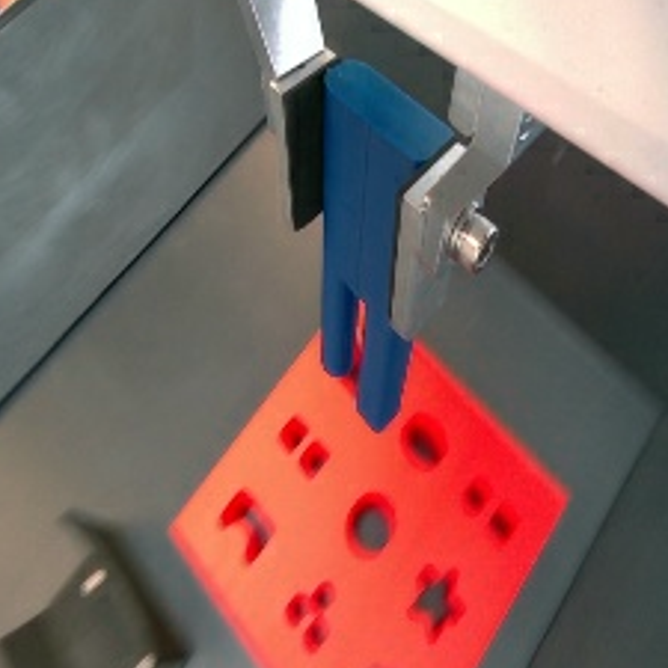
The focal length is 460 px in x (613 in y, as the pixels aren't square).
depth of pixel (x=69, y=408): 48.1cm
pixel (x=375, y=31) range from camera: 47.2cm
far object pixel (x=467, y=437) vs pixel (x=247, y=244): pixel (x=247, y=244)
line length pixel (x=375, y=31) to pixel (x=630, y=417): 37.7cm
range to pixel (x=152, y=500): 44.4cm
